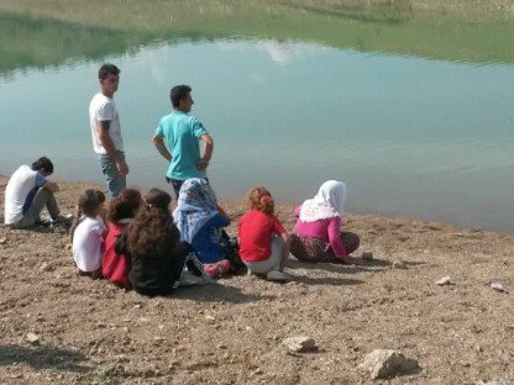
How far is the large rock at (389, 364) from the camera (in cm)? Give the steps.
Endpoints: (358, 367), (418, 363)
Real span: about 34.6 cm
Apparent span = sqrt((418 - 358)^2 + (367 - 363)^2) = 60 px
Focal length: about 1040 px
Depth = focal length * real span / apparent span = 1040 * 34.6 / 60 = 599.7 cm
